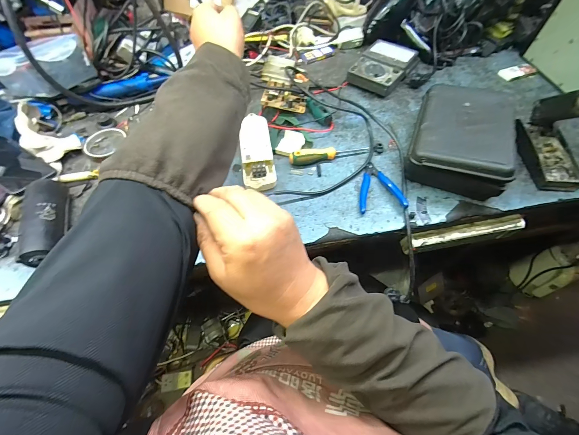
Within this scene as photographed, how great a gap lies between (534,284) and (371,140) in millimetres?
1105

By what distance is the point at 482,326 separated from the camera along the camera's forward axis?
44.48 inches

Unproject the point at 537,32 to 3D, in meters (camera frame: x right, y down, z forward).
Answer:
(0.637, -0.474, 0.705)

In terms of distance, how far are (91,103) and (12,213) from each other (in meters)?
0.290

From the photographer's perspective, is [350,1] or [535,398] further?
[535,398]

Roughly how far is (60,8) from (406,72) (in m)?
0.767

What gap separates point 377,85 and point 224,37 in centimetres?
38.8

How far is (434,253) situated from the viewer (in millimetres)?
1024

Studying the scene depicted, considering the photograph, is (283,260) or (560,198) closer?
(283,260)

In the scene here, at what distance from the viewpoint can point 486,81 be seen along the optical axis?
0.696 metres

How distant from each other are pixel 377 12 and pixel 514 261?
1148 mm

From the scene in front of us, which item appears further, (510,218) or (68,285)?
(510,218)

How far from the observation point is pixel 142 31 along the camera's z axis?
654 millimetres

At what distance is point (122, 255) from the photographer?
18.9 centimetres

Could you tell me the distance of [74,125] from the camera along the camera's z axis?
0.635 meters

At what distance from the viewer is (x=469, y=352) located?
0.571 meters

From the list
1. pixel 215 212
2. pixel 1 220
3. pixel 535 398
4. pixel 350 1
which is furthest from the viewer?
pixel 535 398

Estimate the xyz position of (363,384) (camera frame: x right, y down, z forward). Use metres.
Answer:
(0.069, 0.154, 0.254)

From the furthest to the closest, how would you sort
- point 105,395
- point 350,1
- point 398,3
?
1. point 350,1
2. point 398,3
3. point 105,395

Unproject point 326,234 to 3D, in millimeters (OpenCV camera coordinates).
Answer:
(63, 28, 463)

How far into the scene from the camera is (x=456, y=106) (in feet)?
1.743

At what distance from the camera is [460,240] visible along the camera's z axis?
0.507 metres

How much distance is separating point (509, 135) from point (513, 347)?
1082 millimetres
